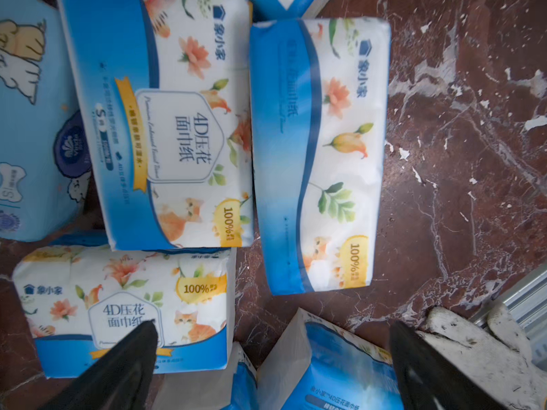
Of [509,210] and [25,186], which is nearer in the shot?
[25,186]

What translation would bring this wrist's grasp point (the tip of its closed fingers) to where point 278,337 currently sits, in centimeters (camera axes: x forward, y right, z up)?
(16.9, 0.5, -9.2)

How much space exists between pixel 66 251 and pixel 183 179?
0.338 ft

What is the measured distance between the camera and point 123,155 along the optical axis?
0.12 meters

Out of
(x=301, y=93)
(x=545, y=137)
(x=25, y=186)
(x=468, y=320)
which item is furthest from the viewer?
(x=468, y=320)

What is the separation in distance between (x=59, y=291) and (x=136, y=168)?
93 mm

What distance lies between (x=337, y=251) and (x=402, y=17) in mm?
185

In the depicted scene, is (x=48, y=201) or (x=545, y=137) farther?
(x=545, y=137)

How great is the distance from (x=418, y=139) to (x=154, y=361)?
0.25m

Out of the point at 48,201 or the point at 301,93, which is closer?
the point at 301,93

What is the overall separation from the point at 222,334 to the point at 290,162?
0.429 feet

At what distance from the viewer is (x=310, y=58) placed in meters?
0.10

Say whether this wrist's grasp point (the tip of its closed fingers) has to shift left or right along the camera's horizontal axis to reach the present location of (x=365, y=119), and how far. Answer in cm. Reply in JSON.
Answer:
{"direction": "right", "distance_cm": 4.4}

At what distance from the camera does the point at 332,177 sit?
0.12 m

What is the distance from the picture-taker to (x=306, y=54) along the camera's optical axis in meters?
0.10

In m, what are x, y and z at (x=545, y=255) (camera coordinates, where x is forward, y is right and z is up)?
(0.262, 0.315, -0.055)

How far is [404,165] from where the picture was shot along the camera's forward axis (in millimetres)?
217

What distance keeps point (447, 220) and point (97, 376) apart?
291mm

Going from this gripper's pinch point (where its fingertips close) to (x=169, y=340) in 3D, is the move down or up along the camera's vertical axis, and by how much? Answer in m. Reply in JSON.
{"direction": "down", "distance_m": 0.039}

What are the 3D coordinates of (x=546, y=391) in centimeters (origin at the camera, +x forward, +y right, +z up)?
(29.2, 35.3, -22.5)

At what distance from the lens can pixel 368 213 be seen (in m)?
0.13

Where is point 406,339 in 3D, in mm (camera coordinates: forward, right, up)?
(83, 48, -45)

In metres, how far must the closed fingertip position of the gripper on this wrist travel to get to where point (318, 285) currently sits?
0.05

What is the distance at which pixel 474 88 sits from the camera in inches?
7.96

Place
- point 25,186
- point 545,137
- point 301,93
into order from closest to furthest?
point 301,93 < point 25,186 < point 545,137

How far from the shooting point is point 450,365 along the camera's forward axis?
6.9 centimetres

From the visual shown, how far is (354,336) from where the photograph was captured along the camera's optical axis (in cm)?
26.4
